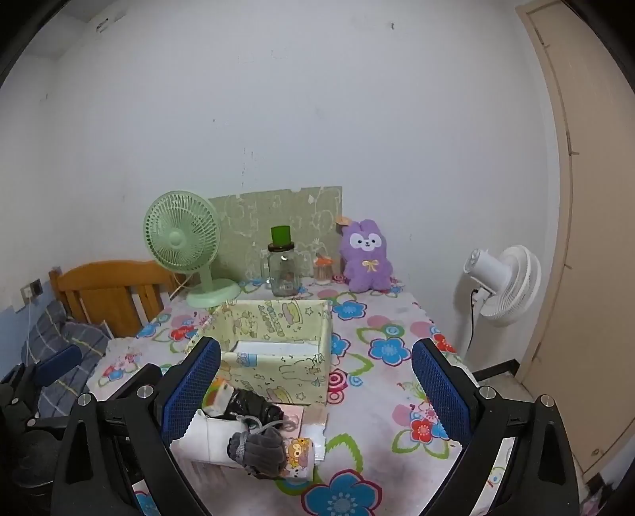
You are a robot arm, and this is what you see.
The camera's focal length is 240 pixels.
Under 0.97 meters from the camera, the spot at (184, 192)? yes
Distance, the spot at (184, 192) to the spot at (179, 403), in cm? ~55 centimeters
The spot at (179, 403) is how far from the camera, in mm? ~64 millimeters
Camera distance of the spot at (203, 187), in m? ~0.70 meters
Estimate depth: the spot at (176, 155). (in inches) ~26 inches
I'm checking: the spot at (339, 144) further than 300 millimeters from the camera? yes
